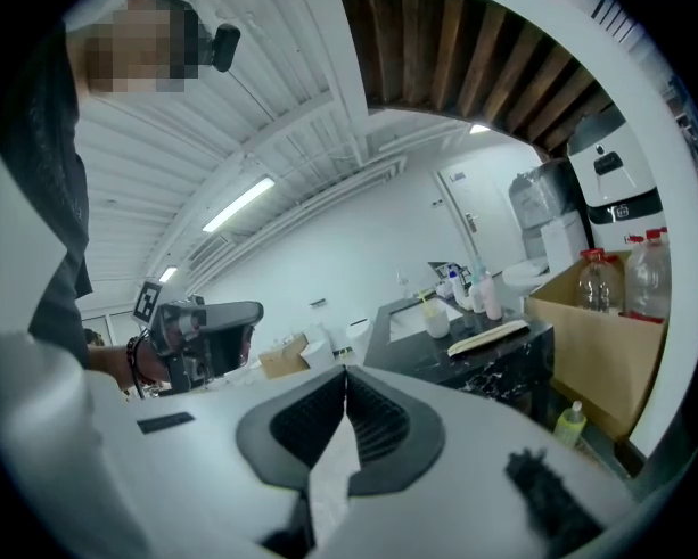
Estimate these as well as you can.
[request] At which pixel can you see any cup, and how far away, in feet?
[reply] 436,320, 1.5 ft
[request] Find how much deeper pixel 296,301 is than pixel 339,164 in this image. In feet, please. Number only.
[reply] 2.3
